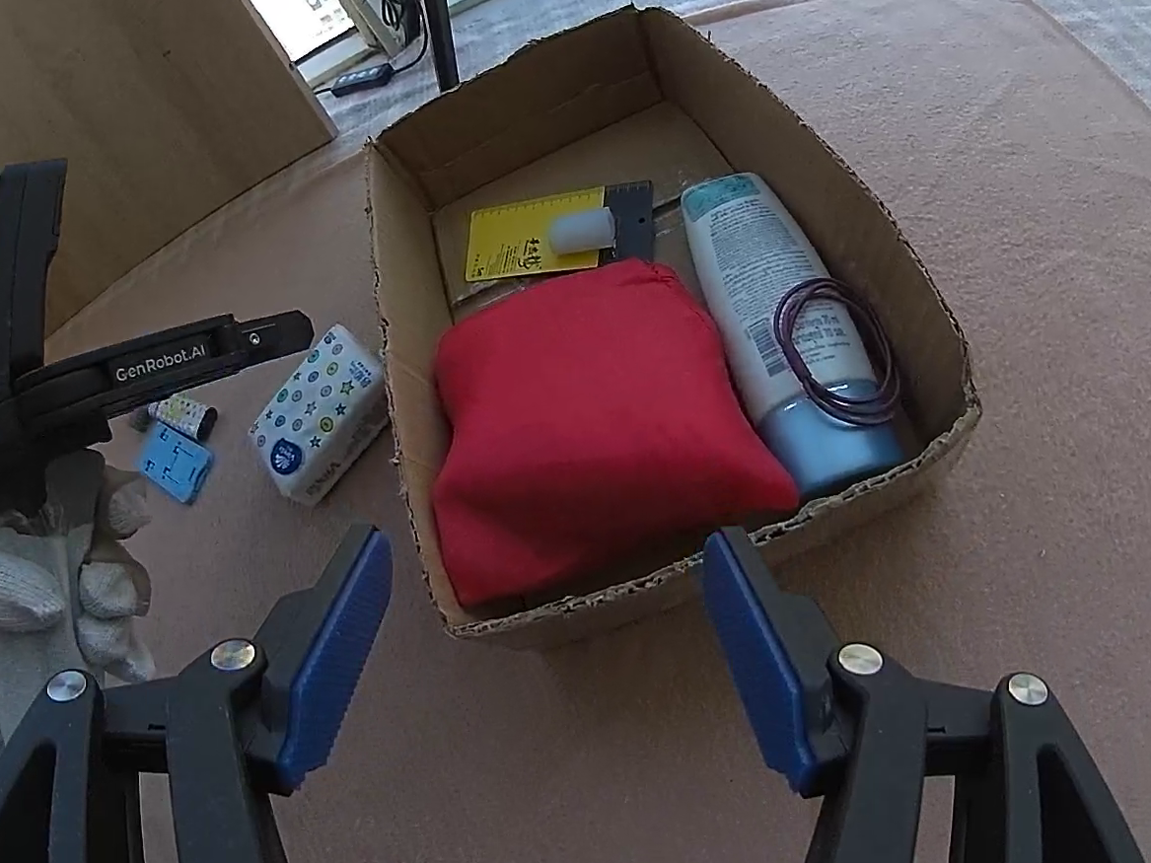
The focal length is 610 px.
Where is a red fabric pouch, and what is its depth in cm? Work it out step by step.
Pixel: (604, 435)
Edge pixels: (441, 469), (728, 376)
Size in the image = sqrt((728 - 441)^2 + (469 - 376)^2) = 302 px
Actual size ≈ 9.4 cm
Distance from the camera = focal length * actual size / size in the image = 610 * 9.4 / 302 = 19.0 cm
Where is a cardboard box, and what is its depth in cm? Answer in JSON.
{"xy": [626, 97], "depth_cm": 31.3}
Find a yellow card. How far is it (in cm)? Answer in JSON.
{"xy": [505, 235], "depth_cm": 30.4}
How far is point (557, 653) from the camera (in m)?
0.207
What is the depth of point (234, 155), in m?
0.464
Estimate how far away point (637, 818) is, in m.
0.166
